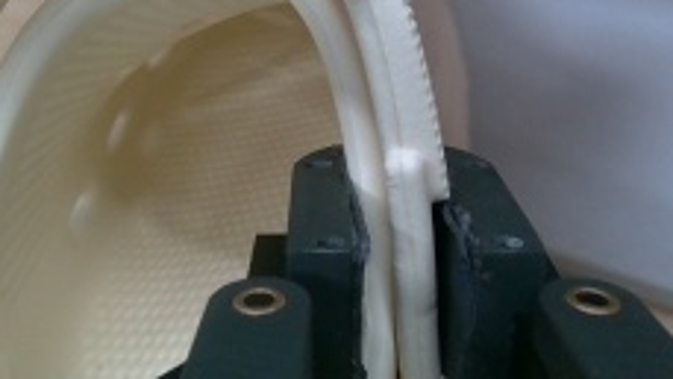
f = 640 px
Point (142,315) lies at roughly 17.4 centimeters from the camera.
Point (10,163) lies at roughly 13.3 centimeters from the camera.
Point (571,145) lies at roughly 19.7 centimeters from the camera.
